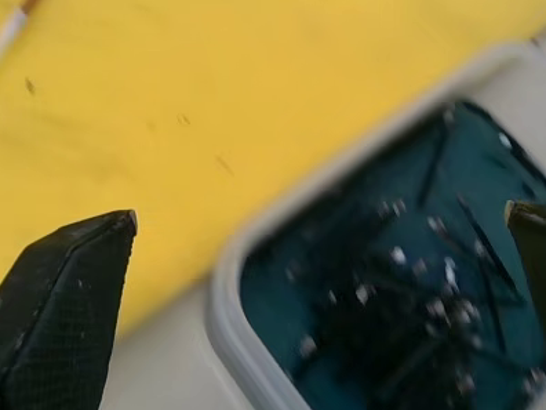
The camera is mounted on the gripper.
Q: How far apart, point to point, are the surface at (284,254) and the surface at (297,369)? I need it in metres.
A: 0.044
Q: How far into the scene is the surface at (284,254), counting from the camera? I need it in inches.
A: 8.6
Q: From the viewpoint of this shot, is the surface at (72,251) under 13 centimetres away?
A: yes
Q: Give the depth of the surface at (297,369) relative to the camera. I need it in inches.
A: 8.2
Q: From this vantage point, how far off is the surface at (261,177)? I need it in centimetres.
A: 22.7
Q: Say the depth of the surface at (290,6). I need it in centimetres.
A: 26.3
